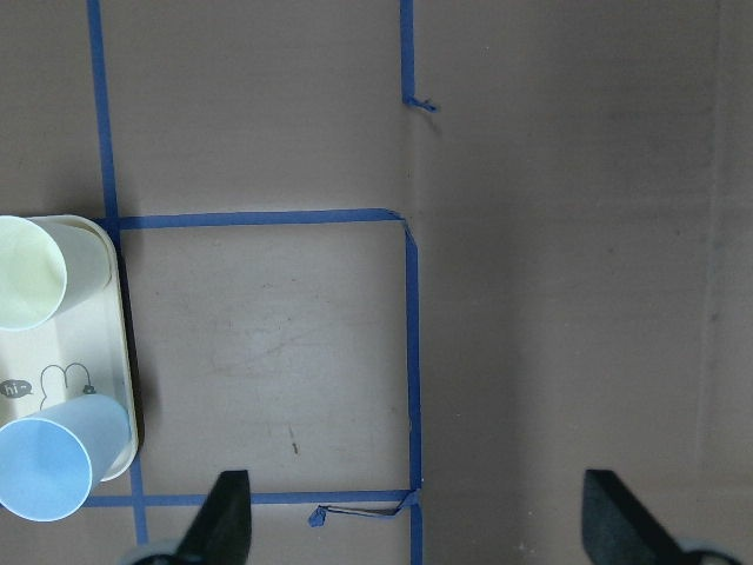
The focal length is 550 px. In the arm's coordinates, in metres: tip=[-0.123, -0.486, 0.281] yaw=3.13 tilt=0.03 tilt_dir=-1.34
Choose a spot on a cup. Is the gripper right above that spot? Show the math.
Cup: pixel (59, 450)
Going straight down, the gripper lands at: (399, 325)
Error right in the image ~ -0.277 m
Error up in the image ~ -0.095 m
Image right, in the arm's axes = (cos(yaw), sin(yaw)) = (cos(3.13), sin(3.13)) = (-1.000, 0.012)
Image up, in the arm's axes = (-sin(yaw), cos(yaw)) = (-0.012, -1.000)
Move = error right * image right + error up * image up = -0.277 * (-1.000, 0.012) + (-0.095) * (-0.012, -1.000) = (0.278, 0.092) m
New position = tip + move = (-0.123, -0.486) + (0.278, 0.092) = (0.155, -0.394) m
Length of the move = sqrt(0.278**2 + 0.092**2) = 0.293 m
Lined up (within 0.02 m)? 0.293 >= 0.02, so no
